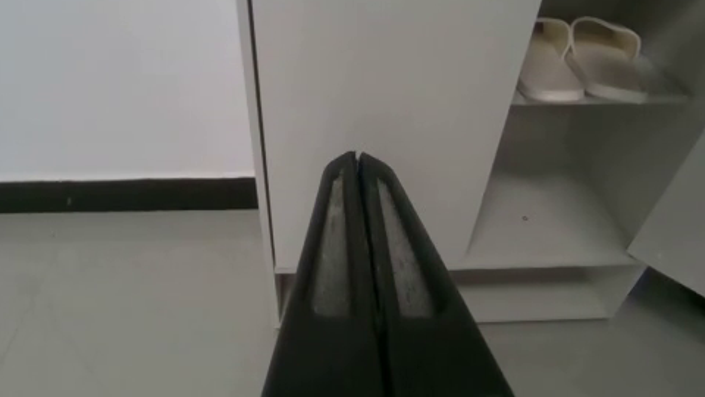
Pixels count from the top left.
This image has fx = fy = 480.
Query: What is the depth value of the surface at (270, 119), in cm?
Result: That's 46.1 centimeters.
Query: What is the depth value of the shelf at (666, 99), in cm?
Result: That's 59.4 centimeters.
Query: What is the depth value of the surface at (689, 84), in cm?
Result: That's 59.5 centimeters.
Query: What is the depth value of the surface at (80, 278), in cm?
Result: That's 78.2 centimeters.
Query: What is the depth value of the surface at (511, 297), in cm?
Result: That's 77.8 centimeters.
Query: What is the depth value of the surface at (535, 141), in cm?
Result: That's 86.3 centimeters.
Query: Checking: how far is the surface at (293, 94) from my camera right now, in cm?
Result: 44.7 centimeters, roughly.
